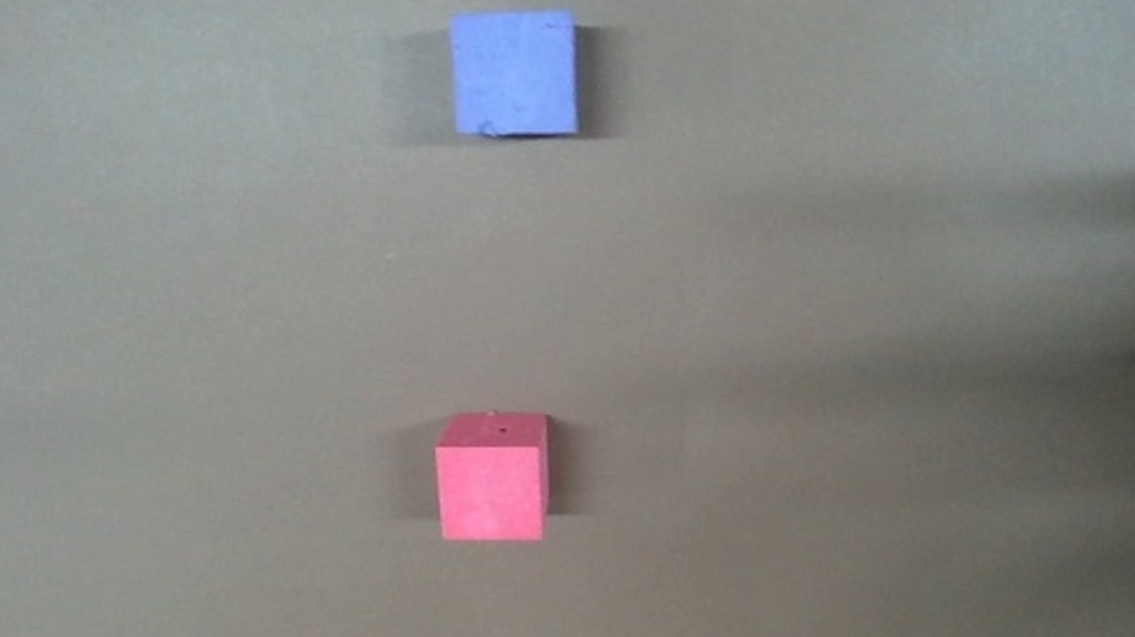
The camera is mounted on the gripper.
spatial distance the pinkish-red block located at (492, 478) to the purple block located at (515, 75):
22.1 cm.
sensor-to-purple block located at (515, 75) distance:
45.6 cm.
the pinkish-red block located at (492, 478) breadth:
6.6 cm.
